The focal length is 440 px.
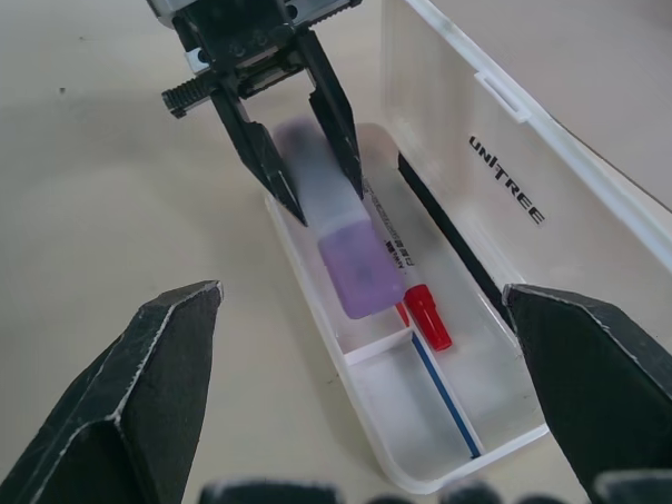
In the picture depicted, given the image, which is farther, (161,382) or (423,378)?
(423,378)

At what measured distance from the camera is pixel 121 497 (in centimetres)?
6.0

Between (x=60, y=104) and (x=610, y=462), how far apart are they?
372mm

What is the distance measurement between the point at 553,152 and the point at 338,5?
0.364 feet

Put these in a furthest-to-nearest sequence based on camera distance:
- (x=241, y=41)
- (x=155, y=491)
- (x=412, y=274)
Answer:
(x=412, y=274) → (x=241, y=41) → (x=155, y=491)

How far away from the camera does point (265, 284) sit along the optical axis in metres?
0.235

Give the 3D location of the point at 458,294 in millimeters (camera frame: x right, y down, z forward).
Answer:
(64, 22, 232)

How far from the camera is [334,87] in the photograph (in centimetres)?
20.6

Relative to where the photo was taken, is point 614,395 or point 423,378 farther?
point 423,378

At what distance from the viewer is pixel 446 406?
20.1 cm

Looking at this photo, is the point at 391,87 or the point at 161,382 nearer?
the point at 161,382

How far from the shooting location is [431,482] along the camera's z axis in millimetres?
185

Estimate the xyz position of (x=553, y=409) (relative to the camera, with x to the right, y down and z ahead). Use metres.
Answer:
(0.041, 0.030, 0.084)

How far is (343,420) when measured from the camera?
0.659 feet

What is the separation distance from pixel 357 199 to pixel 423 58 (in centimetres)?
7.9

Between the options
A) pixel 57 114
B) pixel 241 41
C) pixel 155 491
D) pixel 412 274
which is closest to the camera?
pixel 155 491

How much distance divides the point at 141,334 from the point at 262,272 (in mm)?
169

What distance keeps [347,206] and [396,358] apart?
0.253 feet

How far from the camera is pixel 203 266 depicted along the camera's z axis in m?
0.240

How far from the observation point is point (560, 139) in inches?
6.41

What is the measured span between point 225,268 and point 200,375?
15.7cm

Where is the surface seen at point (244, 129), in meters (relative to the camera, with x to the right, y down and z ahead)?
(-0.041, -0.054, 0.195)

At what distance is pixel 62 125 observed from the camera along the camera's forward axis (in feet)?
0.992
